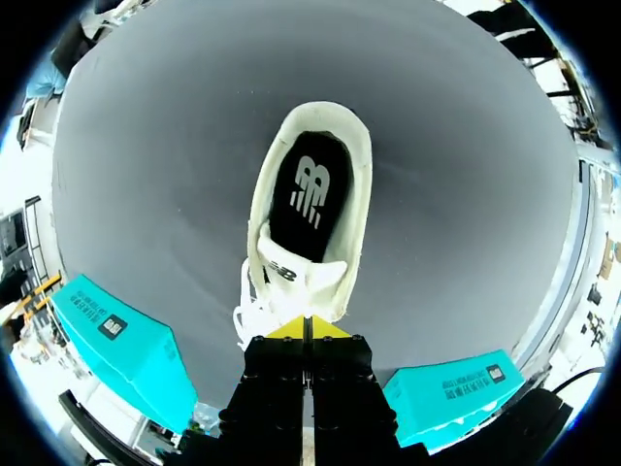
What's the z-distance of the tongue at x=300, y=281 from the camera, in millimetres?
114 millimetres
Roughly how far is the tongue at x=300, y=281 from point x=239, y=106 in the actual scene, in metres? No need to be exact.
0.19 metres
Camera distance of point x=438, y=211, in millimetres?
208 millimetres
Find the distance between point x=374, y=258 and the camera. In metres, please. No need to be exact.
0.23 metres
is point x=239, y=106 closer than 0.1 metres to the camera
Nope
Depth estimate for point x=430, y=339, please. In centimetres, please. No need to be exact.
27 centimetres
